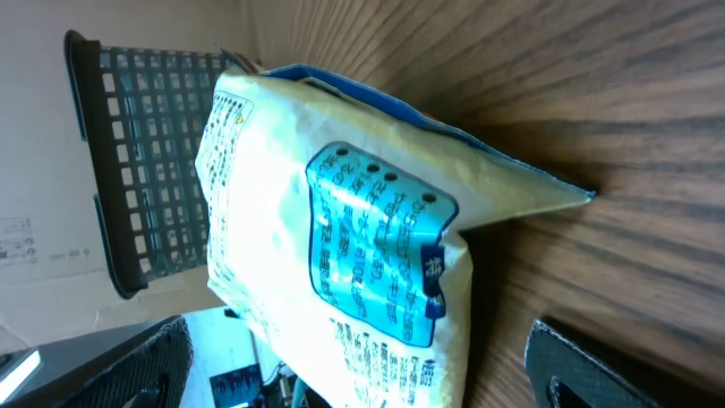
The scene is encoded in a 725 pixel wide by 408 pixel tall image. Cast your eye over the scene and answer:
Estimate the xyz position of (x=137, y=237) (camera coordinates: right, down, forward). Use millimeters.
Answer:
(-352, 56, 581)

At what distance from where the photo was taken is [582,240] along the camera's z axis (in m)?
0.07

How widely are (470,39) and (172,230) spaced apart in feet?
2.00

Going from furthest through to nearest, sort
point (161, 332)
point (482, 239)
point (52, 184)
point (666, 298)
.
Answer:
point (52, 184) → point (482, 239) → point (161, 332) → point (666, 298)

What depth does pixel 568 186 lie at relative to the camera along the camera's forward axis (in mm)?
73

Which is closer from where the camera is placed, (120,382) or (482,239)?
(120,382)

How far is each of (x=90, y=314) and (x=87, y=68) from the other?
0.61 m

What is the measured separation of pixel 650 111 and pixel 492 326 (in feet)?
0.24

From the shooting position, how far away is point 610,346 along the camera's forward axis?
7.3 cm

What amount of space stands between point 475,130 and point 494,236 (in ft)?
0.10

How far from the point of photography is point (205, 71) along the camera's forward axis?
1.999ft

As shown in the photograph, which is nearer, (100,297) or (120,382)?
(120,382)

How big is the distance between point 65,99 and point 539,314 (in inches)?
41.73

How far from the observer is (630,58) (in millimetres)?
61

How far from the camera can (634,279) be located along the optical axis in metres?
0.07

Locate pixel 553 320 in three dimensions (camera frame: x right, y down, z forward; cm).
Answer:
(4.6, 2.8, 8.6)

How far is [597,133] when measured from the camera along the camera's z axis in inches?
2.71

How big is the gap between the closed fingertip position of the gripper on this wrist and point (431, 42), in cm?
9.0

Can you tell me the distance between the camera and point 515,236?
0.308 ft

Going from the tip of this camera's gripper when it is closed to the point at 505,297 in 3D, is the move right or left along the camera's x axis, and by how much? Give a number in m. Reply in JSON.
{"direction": "right", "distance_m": 0.041}

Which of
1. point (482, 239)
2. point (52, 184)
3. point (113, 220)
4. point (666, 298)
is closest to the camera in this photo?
point (666, 298)

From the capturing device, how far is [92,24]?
0.84 m

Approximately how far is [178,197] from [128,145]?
106mm

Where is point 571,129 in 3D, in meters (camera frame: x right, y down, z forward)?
(0.043, -0.015, 0.074)

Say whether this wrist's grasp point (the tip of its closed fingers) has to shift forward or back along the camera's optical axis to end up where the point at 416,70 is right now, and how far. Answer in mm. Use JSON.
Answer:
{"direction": "forward", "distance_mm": 31}

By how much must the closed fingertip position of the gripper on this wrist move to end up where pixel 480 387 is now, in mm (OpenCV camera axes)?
(40, 26, 25)

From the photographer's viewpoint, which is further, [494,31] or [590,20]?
[494,31]
